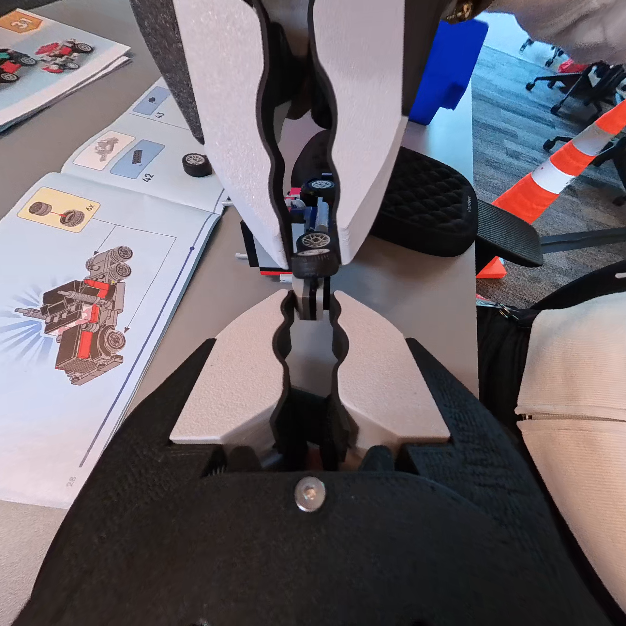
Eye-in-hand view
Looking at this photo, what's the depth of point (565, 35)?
17 cm

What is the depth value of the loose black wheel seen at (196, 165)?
22 cm

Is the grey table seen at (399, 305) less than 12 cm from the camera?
no

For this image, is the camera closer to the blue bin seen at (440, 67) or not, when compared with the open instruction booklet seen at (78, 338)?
no

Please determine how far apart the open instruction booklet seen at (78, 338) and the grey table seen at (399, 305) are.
21 cm

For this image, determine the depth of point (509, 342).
28 cm

